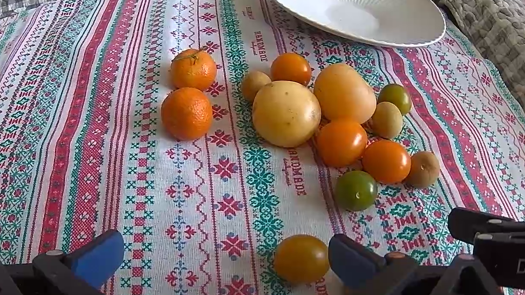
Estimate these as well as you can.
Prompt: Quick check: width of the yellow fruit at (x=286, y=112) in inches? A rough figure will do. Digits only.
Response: 2

